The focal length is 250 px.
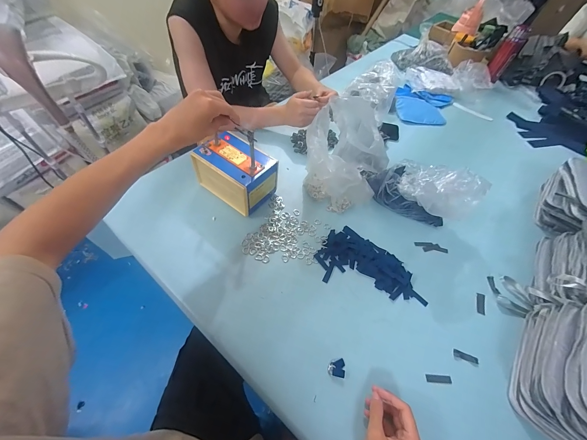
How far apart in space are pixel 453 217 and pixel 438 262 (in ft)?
0.508

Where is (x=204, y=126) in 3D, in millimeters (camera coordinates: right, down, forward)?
(-157, -166, 439)

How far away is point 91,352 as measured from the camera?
43.40 inches

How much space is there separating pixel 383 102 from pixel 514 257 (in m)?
0.595

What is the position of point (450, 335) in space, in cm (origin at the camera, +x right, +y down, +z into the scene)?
(33.1, 24.4, 52.2)

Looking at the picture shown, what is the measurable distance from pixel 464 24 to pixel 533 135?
0.724 m

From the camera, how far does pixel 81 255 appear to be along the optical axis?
1324 millimetres

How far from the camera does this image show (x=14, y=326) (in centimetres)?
22.5

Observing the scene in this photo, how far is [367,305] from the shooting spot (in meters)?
0.548

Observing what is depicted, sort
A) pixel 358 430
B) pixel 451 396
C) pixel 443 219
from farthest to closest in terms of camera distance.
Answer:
pixel 443 219 → pixel 451 396 → pixel 358 430

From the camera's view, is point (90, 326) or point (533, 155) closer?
point (533, 155)

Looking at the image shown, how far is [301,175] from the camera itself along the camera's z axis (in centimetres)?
75.4

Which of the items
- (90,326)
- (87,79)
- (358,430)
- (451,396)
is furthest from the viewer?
(90,326)

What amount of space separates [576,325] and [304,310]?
0.493m

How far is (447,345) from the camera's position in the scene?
511mm

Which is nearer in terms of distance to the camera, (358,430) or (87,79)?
(358,430)

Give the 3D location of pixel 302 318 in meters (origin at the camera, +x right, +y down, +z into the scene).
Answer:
(0.019, 0.206, 0.516)

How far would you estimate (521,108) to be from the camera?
111.8 centimetres

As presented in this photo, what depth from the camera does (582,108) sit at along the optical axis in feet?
3.685

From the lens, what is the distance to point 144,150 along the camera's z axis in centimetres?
39.5

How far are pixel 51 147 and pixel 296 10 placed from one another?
1799 millimetres

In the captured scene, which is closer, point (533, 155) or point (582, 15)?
point (533, 155)

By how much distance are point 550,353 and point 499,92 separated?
48.99 inches
